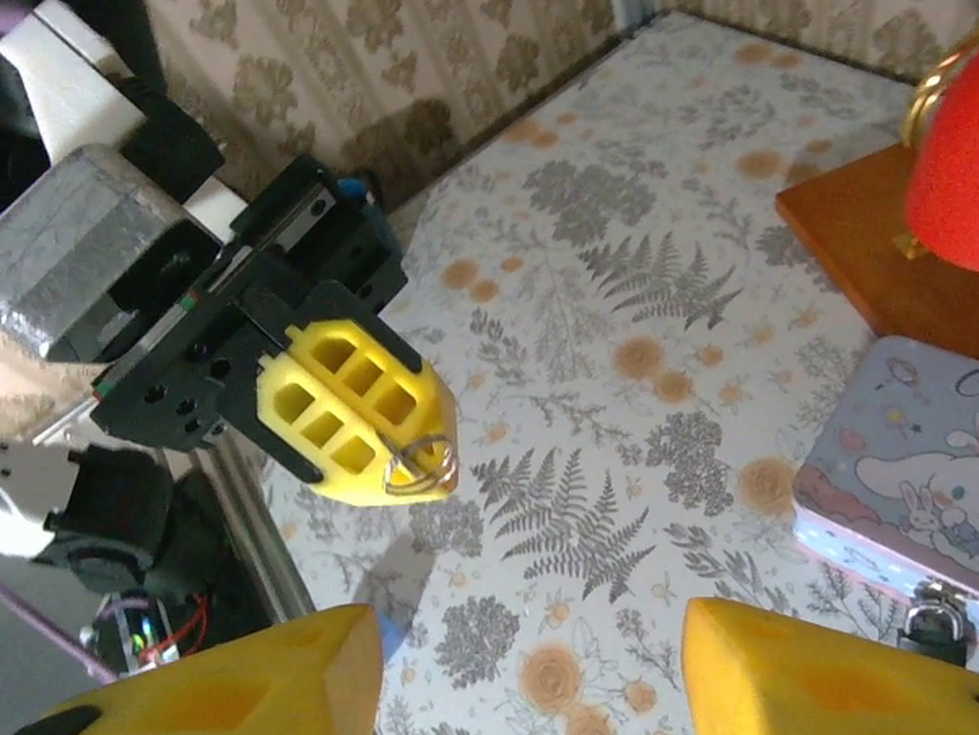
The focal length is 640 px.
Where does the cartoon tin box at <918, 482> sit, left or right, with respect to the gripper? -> right
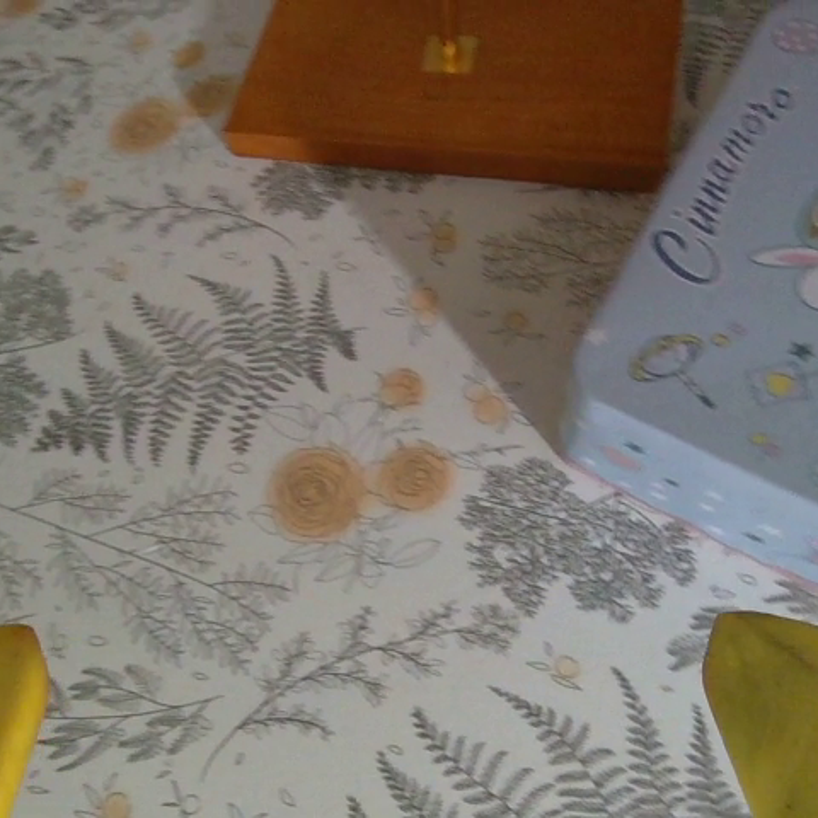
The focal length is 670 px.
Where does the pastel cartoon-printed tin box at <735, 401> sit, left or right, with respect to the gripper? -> right
